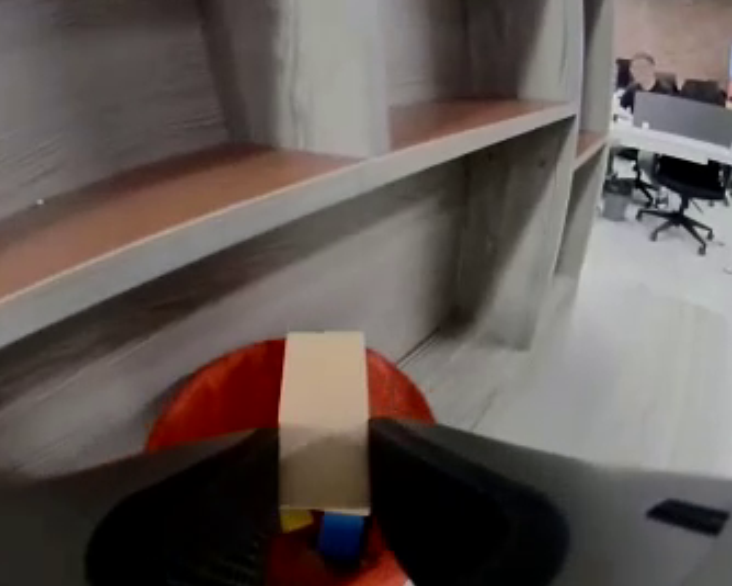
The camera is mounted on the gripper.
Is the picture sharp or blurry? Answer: It is somewhat blurry, with soft detail throughout.
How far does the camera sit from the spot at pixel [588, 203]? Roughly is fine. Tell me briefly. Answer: About 0.54 m from the camera.
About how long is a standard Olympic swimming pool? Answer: 50 metres
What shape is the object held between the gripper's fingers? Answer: A rectangular block
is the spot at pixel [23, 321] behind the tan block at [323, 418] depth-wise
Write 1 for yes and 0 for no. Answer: 0
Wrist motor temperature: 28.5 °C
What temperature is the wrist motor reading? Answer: The wrist motor is reading 28.5 °C.
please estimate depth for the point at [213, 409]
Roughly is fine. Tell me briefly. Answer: 0.23 m from the camera.
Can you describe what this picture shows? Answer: A gripper holds a pale block above a round red object beside a grey shelving unit, with office desks and chairs in the background.
